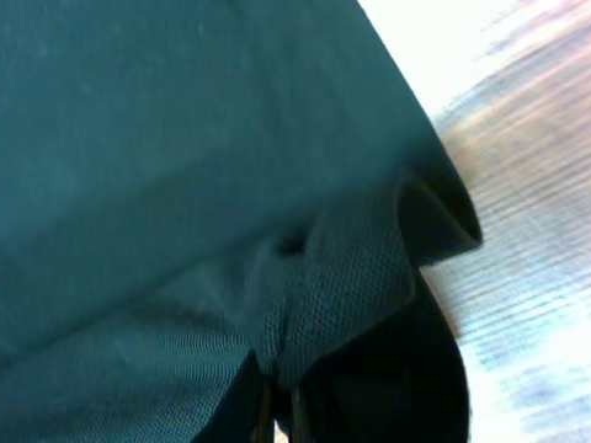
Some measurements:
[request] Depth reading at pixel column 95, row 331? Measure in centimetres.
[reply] 20.1
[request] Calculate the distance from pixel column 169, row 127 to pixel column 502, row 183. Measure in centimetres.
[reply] 12.1
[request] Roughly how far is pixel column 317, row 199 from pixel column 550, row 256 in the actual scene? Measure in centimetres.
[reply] 8.1
